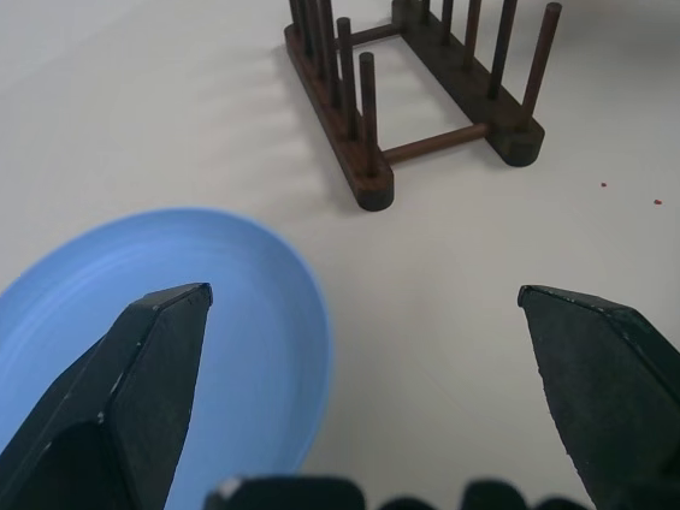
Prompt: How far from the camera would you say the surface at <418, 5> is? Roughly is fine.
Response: around 38cm

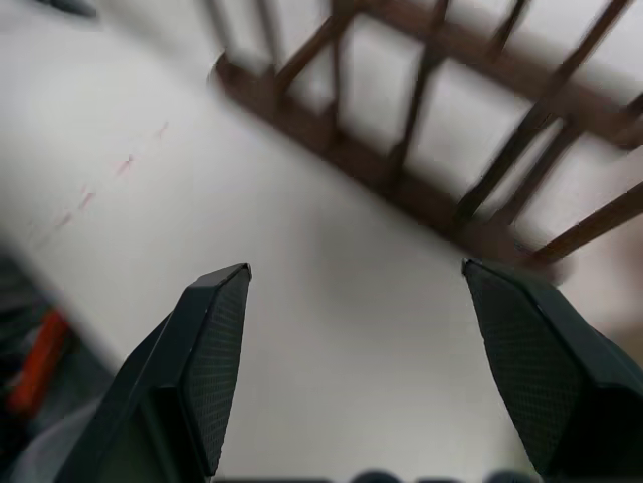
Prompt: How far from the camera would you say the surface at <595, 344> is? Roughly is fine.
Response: around 6cm

